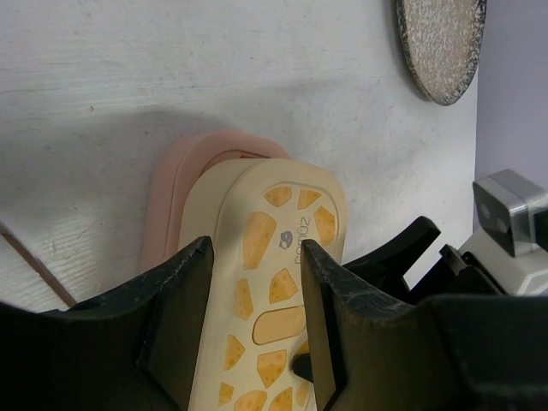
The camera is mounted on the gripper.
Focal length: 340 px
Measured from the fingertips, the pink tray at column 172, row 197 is 7.5 cm away.
